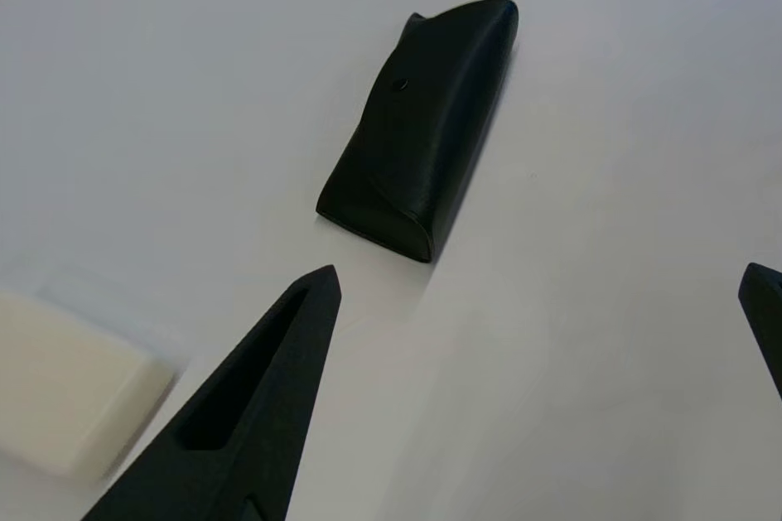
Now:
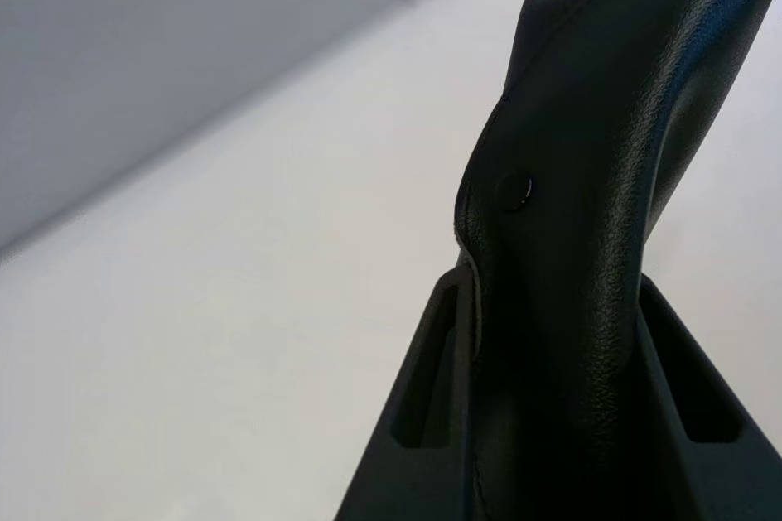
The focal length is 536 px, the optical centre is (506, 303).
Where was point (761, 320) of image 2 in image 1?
[550, 43]
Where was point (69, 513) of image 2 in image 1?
out of view
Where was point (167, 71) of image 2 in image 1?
out of view
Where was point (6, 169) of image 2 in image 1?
out of view
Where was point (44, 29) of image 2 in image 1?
out of view
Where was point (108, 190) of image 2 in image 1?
out of view
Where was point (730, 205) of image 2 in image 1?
out of view
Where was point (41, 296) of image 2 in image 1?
out of view
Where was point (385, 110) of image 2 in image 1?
out of view
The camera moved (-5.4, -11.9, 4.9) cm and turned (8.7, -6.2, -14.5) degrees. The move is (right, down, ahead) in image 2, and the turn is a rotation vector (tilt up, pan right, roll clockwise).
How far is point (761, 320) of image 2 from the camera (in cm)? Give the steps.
Same point in image 1: (550, 43)
Lens distortion: small
With the camera's turn undone = (550, 43) rotated by (-8.7, 6.2, 14.5) degrees = (656, 158)
Shift in y = 158 - 320 = -162 px
Pixels from centre = 158 - 303 = -145 px
Depth = (focal length · move down - pixels from centre · move ahead) / shift = (536 · (-11.9) - (-145) · 4.9) / (-162) = (-6378.4 - (-710.5)) / (-162) = -5667.9 / (-162) = 35.0 cm
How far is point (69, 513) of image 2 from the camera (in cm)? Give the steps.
Same point in image 1: out of view, so can't triangulate
Estimated depth ≈ 23.6 cm
